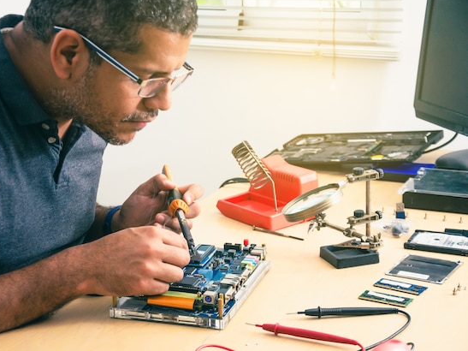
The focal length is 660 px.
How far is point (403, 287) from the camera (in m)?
1.232
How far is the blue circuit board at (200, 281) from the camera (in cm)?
114.1
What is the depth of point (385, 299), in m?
1.181
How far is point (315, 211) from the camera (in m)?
1.368
